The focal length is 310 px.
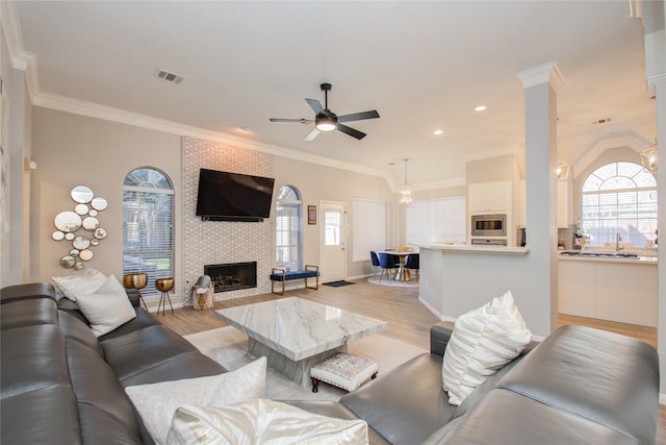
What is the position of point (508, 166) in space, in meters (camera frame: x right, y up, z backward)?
(3.59, 1.15, -6.43)

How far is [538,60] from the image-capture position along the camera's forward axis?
3211mm

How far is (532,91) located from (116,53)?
434 centimetres

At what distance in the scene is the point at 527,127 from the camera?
136 inches

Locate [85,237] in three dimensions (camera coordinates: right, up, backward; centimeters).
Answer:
(-340, -20, -432)

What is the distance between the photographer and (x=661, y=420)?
2.17m

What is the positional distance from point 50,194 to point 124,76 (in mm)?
1930

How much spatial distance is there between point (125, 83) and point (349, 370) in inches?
158

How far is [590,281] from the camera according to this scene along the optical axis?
4.38 m

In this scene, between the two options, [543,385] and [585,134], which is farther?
[585,134]

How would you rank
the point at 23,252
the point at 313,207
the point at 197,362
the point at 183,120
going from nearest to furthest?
the point at 197,362, the point at 23,252, the point at 183,120, the point at 313,207

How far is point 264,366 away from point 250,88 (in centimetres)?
363

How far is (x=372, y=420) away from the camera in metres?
1.42

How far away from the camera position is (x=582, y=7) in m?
2.45

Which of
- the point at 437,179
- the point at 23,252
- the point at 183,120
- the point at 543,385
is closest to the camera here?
the point at 543,385

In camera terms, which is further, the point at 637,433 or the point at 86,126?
the point at 86,126

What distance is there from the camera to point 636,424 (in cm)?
71

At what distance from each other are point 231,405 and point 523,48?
369cm

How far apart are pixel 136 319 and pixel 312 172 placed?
4966 millimetres

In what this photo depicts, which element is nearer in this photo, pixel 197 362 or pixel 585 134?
pixel 197 362

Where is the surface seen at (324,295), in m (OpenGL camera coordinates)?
(-0.17, -1.42, -6.13)

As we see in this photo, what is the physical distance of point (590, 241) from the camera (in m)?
6.39

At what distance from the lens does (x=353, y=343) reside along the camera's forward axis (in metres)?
3.48
